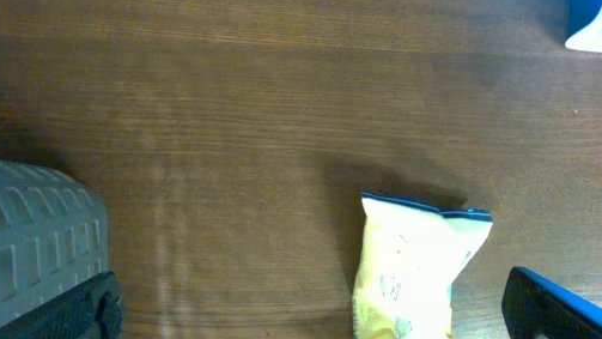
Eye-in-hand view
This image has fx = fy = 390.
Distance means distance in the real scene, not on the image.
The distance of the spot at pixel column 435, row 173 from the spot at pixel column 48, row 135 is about 36.9 centimeters.
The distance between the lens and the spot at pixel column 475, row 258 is 38.3 centimeters.
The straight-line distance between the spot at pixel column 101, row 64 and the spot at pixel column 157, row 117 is 7.3 centimeters.
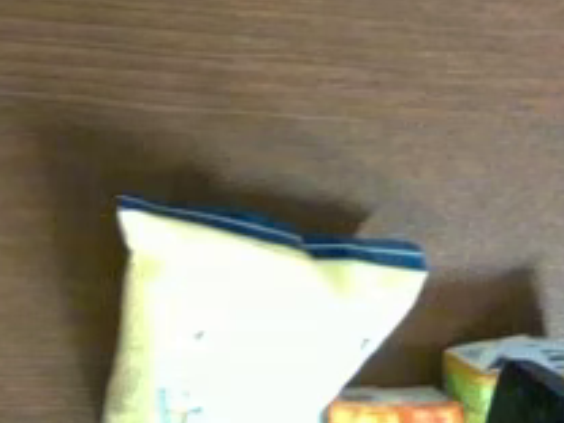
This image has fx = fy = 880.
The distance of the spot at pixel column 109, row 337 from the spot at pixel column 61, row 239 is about 4.7 centimeters.
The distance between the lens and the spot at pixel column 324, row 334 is 35.6 centimeters.
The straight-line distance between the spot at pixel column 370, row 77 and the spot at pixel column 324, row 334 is 11.7 centimeters.
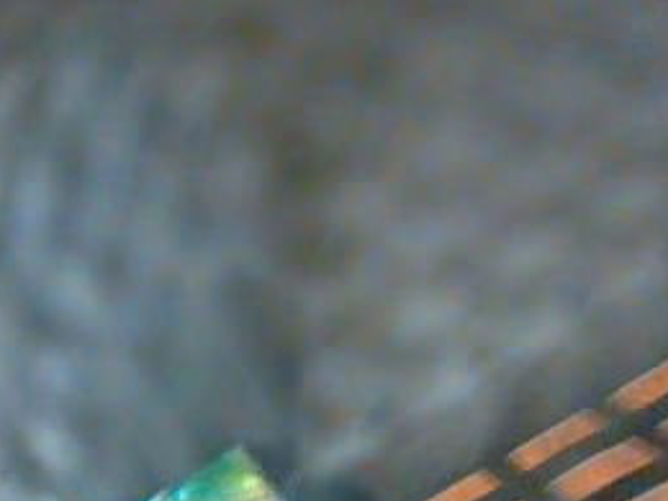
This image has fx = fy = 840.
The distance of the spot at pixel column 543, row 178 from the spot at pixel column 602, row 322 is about 5.0 centimeters.
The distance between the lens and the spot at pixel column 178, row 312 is 26.5 centimeters.
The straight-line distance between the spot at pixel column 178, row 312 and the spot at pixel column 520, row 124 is 12.2 centimeters.
